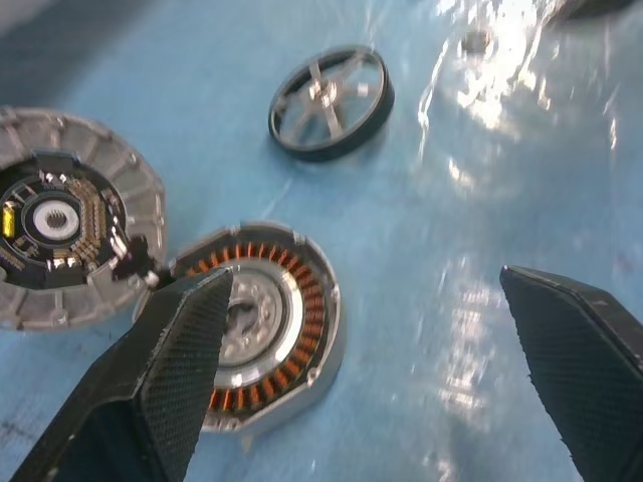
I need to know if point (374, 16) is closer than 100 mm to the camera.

no

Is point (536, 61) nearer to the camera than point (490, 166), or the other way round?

point (490, 166)

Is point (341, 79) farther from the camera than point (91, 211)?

yes

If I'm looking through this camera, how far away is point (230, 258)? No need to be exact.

196 mm

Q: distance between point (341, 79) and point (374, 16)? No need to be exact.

130 mm

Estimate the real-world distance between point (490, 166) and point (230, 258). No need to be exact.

157 mm

